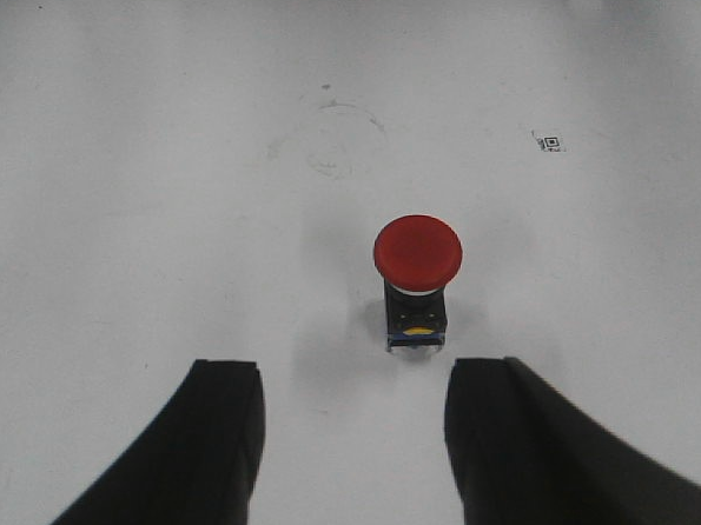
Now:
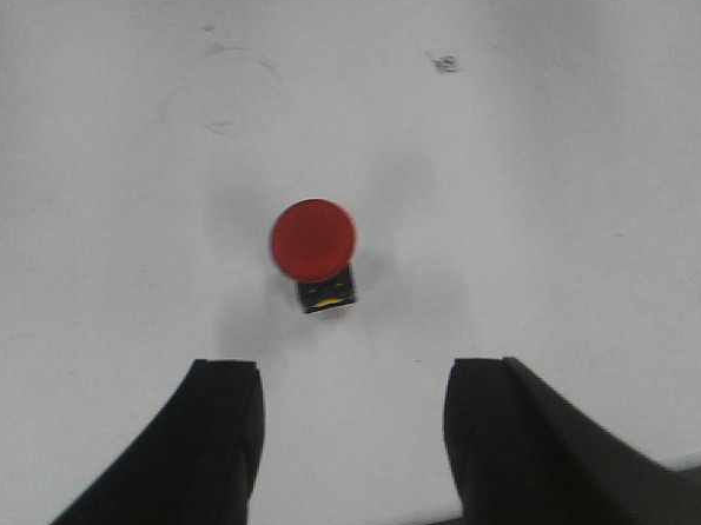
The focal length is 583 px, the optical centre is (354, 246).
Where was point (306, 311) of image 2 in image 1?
[390, 346]
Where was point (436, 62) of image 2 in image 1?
[539, 141]
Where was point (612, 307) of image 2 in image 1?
out of view
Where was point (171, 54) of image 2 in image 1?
[291, 105]
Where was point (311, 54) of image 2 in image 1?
[420, 119]
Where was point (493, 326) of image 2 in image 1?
[588, 397]
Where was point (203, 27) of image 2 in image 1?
[323, 87]
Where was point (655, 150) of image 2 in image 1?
out of view
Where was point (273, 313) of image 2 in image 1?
[353, 346]
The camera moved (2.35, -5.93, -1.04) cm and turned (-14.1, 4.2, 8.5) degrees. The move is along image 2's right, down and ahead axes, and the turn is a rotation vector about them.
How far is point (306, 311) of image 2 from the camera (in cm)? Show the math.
Same point in image 1: (390, 346)
Lens distortion: small
With the camera's turn undone = (390, 346) rotated by (14.1, -4.2, -8.5) degrees = (351, 199)
Parallax in y = 199 − 311 = -112 px
Pixels from centre = 199 − 246 = -47 px
Depth = (focal length × move down − pixels from centre × move ahead) / parallax = (583 × (-5.93) − (-47) × (-1.04)) / (-112) = (-3457.19 − 48.88) / (-112) = -3506.07 / (-112) = 31.3 cm
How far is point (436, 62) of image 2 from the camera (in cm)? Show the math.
Same point in image 1: (539, 141)
Lens distortion: small
With the camera's turn undone = (539, 141) rotated by (14.1, -4.2, -8.5) degrees = (477, -39)
Parallax in y = -39 − 62 = -101 px
Pixels from centre = -39 − 246 = -285 px
Depth = (focal length × move down − pixels from centre × move ahead) / parallax = (583 × (-5.93) − (-285) × (-1.04)) / (-101) = (-3457.19 − 296.4) / (-101) = -3753.59 / (-101) = 37.2 cm
